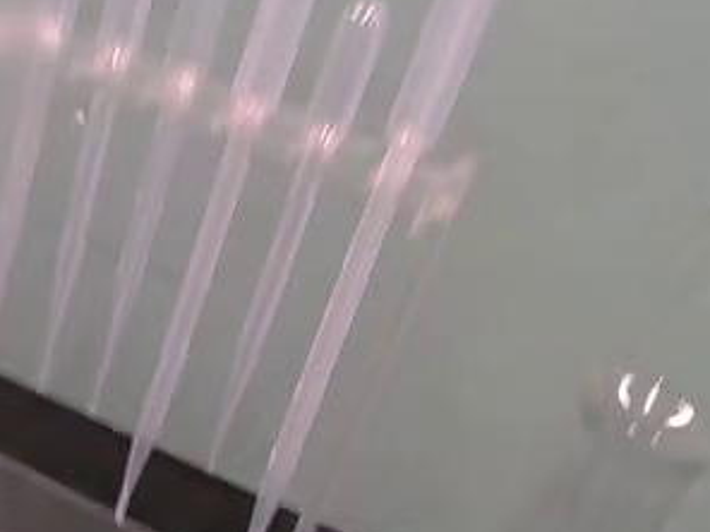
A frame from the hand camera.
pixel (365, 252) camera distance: 27.3 centimeters.
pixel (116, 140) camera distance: 68.1 centimeters.
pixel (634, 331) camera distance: 65.6 centimeters.
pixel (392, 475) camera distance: 70.9 centimeters.
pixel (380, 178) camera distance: 27.6 centimeters.
